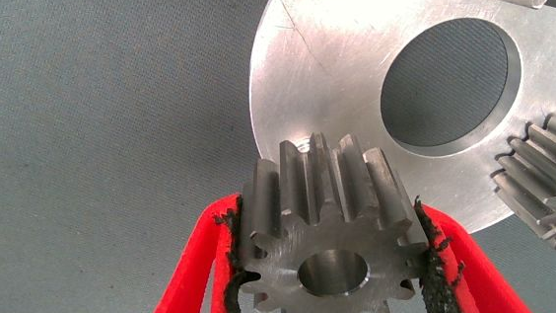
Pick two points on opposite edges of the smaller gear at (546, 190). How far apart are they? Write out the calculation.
Actual span ≈ 4.0 cm
Opposite edges: (546, 128), (546, 239)
Span in the image = 239 - 128 = 111 px
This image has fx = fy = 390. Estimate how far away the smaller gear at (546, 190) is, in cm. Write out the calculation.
Depth = focal length · actual span / span in the image = 390 · 4.0 / 111 = 14.1 cm
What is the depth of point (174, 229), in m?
0.155
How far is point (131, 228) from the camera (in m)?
0.152
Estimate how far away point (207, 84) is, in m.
0.129
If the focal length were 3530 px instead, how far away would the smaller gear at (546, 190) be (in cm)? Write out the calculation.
Depth = focal length · actual span / span in the image = 3530 · 4.0 / 111 = 127.2 cm
